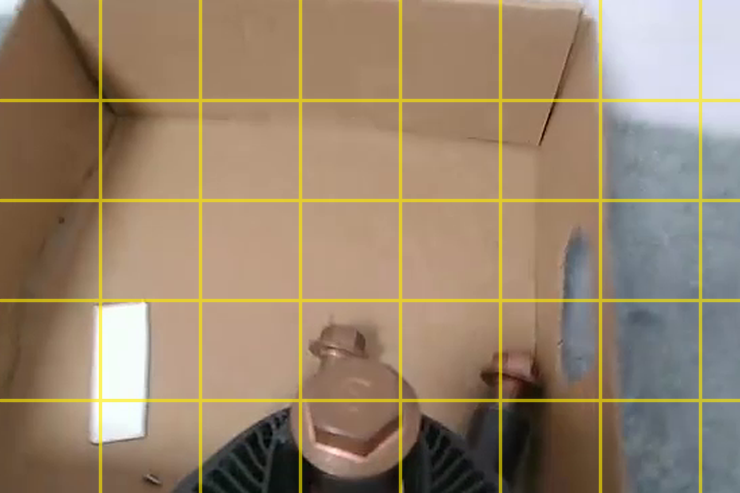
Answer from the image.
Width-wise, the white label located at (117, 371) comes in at 0.021 m.
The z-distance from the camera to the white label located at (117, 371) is 0.221 m.
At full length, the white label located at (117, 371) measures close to 0.051 m.
